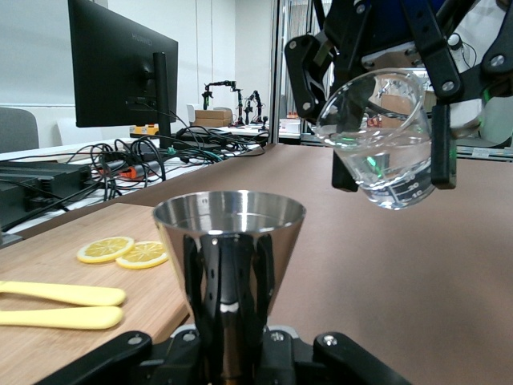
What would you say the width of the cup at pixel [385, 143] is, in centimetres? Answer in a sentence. The physical width of the cup at pixel [385, 143] comes out to 5.8 cm.
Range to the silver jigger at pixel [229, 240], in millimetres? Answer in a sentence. The silver jigger at pixel [229, 240] is at a depth of 76 mm.
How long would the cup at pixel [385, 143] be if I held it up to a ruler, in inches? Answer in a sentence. End to end, the cup at pixel [385, 143] spans about 3.6 in.
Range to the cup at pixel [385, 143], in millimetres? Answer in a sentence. From where the picture was taken, the cup at pixel [385, 143] is about 189 mm away.
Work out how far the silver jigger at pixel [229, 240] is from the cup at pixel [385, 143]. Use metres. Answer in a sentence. The distance separating the silver jigger at pixel [229, 240] and the cup at pixel [385, 143] is roughly 0.147 m.
